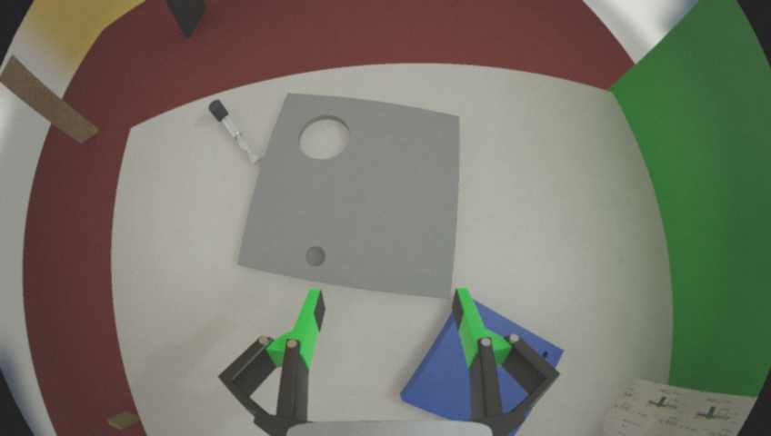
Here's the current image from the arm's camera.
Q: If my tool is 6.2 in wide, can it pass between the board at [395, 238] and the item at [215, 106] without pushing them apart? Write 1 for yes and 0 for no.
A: 0
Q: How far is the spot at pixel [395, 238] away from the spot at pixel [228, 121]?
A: 8.8 in.
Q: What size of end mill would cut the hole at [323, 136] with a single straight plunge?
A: 2.1 in.
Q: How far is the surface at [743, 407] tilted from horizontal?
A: 90 degrees.
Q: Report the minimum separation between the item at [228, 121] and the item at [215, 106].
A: 0.2 in.
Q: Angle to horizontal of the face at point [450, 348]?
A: 0 degrees.
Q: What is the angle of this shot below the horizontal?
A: 76 degrees.
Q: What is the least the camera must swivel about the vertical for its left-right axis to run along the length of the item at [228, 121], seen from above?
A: 46 degrees.
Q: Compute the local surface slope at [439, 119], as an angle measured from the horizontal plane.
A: 0 degrees.
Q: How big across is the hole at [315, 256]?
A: 0.7 in.
